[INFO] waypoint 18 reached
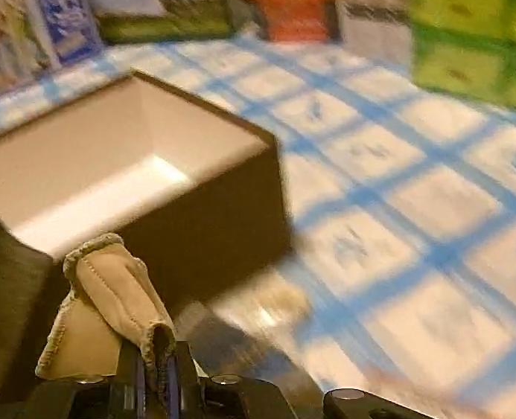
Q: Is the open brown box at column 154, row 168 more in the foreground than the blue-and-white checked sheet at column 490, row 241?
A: No
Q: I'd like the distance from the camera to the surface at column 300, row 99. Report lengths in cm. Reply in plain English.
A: 72.6 centimetres, roughly.
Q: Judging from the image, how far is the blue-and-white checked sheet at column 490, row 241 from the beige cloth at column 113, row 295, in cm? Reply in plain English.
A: roughly 40.8 centimetres
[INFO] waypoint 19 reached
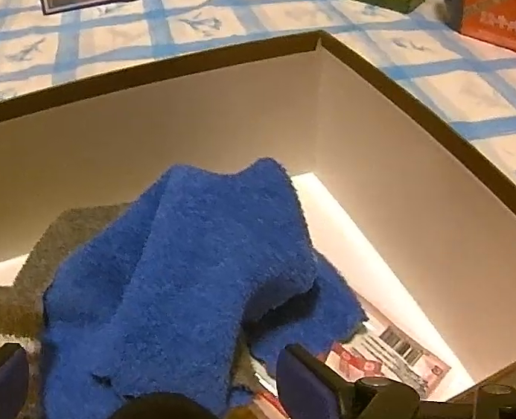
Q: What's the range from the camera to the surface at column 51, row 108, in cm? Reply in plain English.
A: Its depth is about 30.1 centimetres.
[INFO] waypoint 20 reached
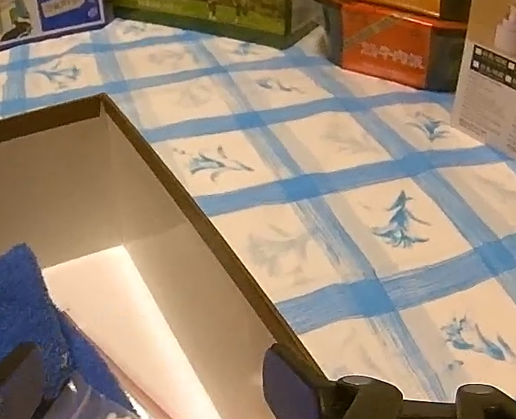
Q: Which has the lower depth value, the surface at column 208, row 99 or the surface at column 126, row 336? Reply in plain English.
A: It looks like the surface at column 126, row 336 is nearer.
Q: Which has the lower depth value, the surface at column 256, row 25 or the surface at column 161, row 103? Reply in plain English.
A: The closer one is the surface at column 161, row 103.
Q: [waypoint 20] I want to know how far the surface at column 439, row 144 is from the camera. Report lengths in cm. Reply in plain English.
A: Roughly 50.0 centimetres from the viewpoint.
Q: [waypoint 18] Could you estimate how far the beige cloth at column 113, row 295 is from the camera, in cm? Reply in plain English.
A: 14.1 centimetres, roughly.
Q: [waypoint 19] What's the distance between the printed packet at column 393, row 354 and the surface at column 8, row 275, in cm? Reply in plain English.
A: ~24.8 centimetres
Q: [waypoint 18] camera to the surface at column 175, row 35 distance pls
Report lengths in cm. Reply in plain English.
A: The surface at column 175, row 35 sits about 98.2 centimetres away.
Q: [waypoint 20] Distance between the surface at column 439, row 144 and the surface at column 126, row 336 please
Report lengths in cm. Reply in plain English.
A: About 33.7 centimetres, straight-line.
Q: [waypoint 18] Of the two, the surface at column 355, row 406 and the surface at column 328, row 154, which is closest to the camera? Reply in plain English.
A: The surface at column 355, row 406 is closer.
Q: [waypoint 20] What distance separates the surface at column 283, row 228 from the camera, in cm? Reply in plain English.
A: Its depth is about 40.2 centimetres.
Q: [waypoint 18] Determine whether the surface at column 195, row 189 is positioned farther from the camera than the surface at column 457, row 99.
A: No
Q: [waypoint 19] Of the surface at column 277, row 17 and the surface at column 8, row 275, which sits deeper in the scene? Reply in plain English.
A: The surface at column 277, row 17, it's more distant.
